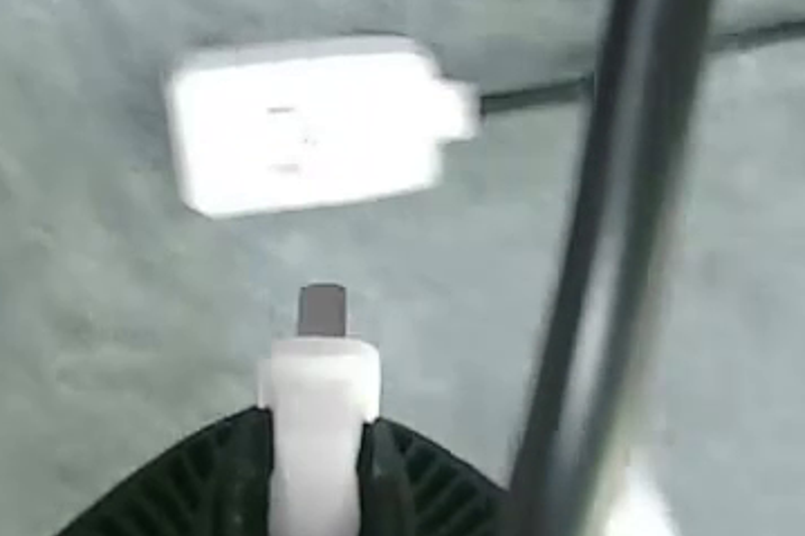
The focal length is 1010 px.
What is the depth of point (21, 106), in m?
0.210
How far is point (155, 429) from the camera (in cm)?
26.3
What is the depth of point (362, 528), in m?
0.123
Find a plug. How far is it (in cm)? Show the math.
Pixel: (330, 122)
Edges: (316, 41), (332, 202)
Size in the image = √((332 - 316)² + (202 - 41)²) = 162 px
True size ≈ 3.2 cm
Depth = focal length × true size / size in the image = 1010 × 3.2 / 162 = 20.0 cm
